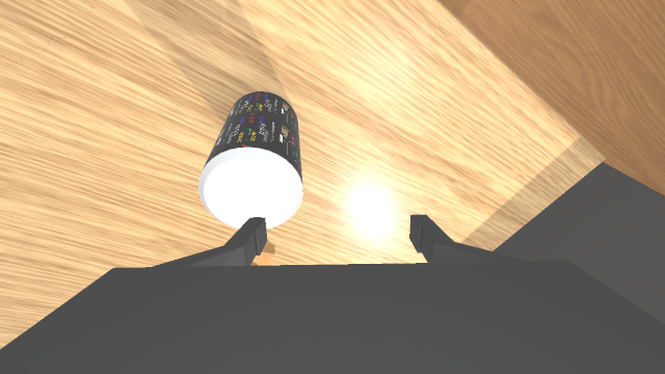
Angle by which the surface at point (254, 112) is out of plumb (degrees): 0 deg
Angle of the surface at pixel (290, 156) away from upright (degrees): 0 deg
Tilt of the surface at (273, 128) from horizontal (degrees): 90 deg
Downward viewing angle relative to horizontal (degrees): 55 deg
